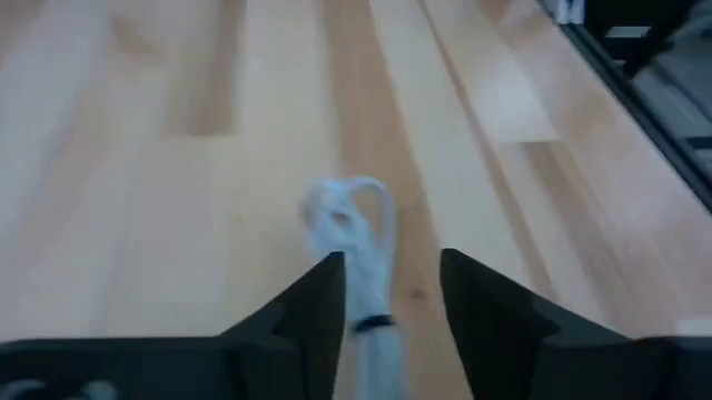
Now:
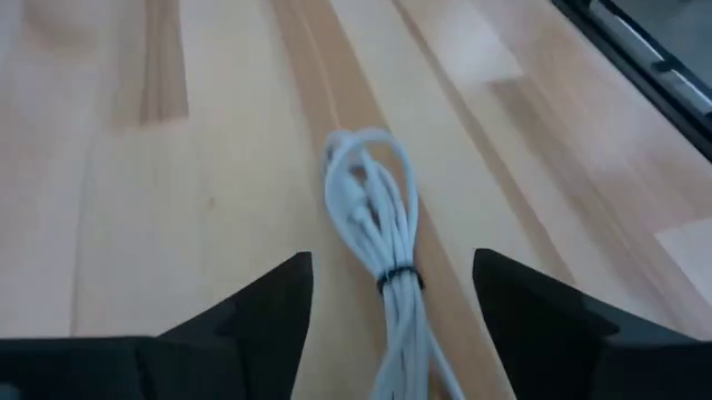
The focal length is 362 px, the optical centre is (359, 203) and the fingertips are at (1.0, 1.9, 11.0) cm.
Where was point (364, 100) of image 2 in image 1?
[396, 139]
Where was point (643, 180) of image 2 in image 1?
[661, 250]
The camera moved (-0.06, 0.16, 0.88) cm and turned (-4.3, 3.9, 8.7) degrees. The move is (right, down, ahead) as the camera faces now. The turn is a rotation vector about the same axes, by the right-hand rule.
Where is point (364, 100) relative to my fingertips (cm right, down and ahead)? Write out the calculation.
Match in image 1: (396, 139)
Lens distortion: small
With the camera's turn undone = (396, 139) rotated by (4.3, -3.9, -8.7) degrees = (359, 108)
Parallax in y = 108 - 100 = 8 px, too small to triangulate
Depth ≈ 17.4 cm
Right of the camera = (x - centre x) × depth / focal length = (364 - 359) × 17.4 / 362 = 0.2 cm
Down from the camera = (y - centre y) × depth / focal length = (100 - 203) × 17.4 / 362 = -5.0 cm
Offset = (right, down, depth) - fingertips = (0.2, -5.0, 17.4) - (1.0, 1.9, 11.0) = (-0.8, -6.9, 6.4) cm
If I closed now, would that point be between the fingertips? no
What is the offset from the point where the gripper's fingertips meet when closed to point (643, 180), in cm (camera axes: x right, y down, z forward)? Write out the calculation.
Match in image 1: (661, 250)
Lens distortion: small, but there's too little parallax to triangulate reliably
Depth ≈ 15.4 cm
Right of the camera ≈ 12.3 cm
Down from the camera ≈ -1.0 cm
Offset = (right, down, depth) - fingertips = (12.3, -1.0, 15.4) - (1.0, 1.9, 11.0) = (11.3, -2.9, 4.4) cm
If I closed now, would that point be between the fingertips? no
